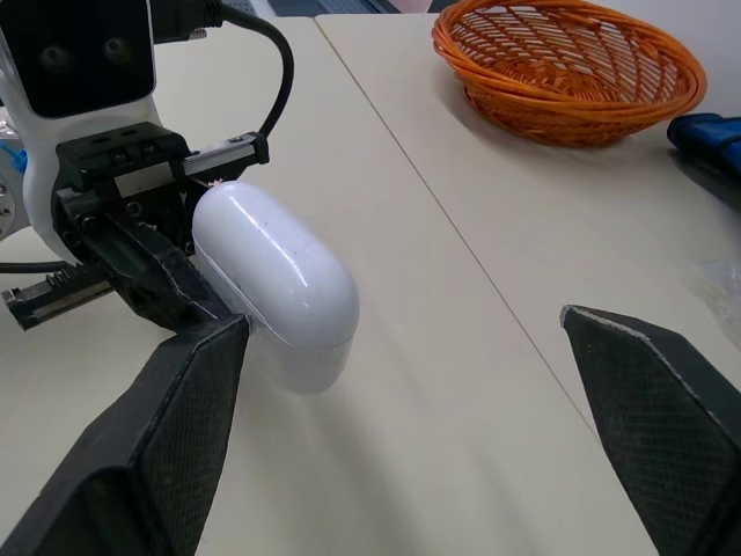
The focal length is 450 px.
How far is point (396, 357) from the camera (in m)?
0.28
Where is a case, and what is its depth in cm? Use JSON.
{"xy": [278, 285], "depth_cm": 9.9}
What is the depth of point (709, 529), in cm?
6.1
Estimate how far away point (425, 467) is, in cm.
23.8
